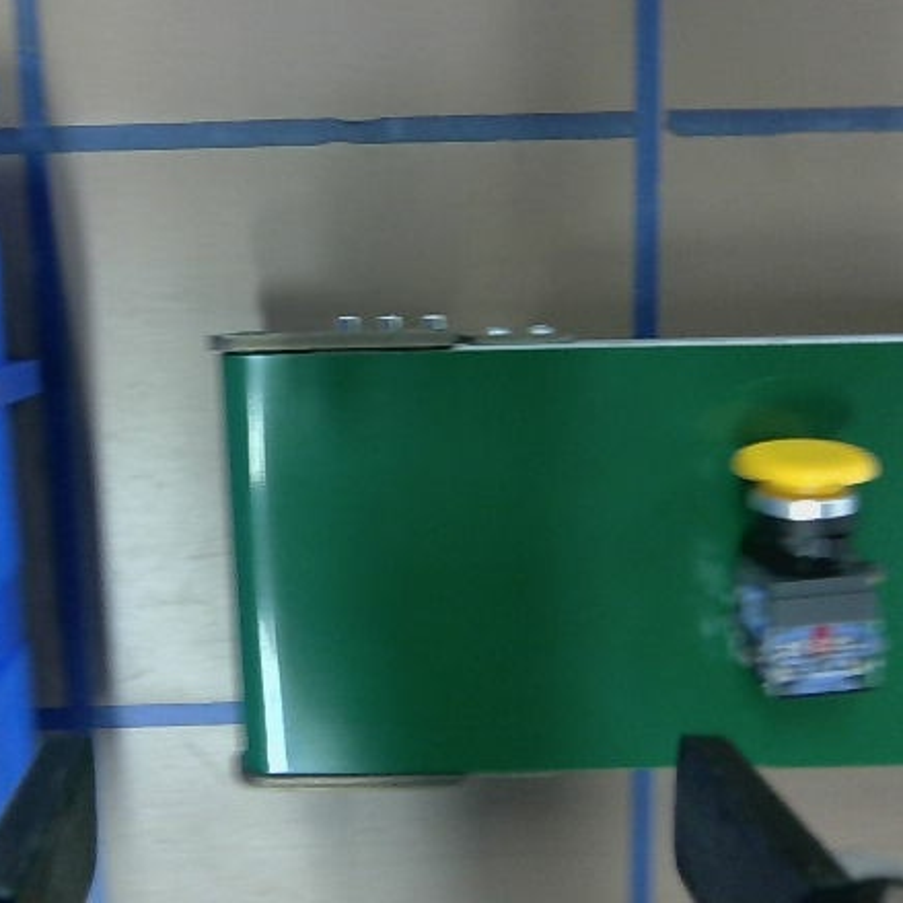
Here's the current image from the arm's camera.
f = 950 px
If you counted objects on each side of the photo's vertical midline, which side's count, right or left, would include the yellow button @ (792, 470)?
[A] right [B] left
=> [A]
Splitting the photo down the middle, which half would be safe to throw away if the yellow button @ (792, 470) is needed, right or left?
[A] right [B] left
=> [B]
